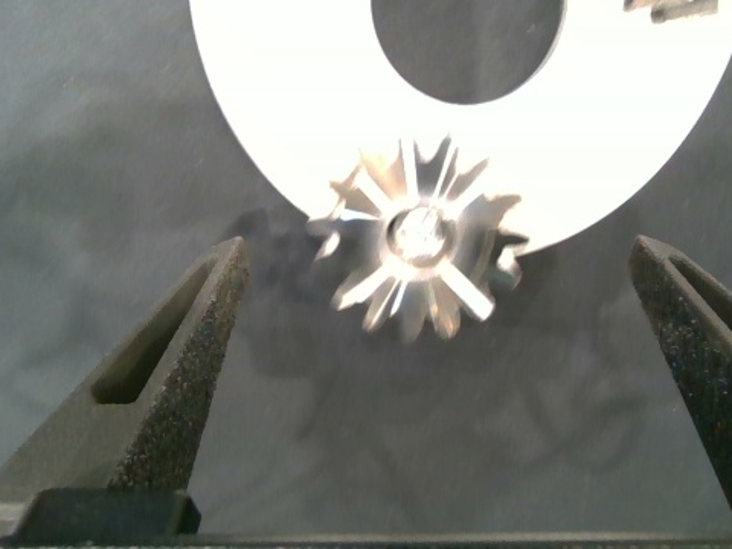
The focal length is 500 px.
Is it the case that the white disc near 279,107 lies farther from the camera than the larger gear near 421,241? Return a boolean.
true
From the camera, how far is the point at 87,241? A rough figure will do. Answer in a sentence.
As far as I can tell, the point at 87,241 is 16 cm from the camera.
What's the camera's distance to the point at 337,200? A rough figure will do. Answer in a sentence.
The camera is separated from the point at 337,200 by 11 cm.
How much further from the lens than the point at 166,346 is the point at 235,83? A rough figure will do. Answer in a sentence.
Seen from the camera, the point at 235,83 lies further off than the point at 166,346 by about 4 cm.
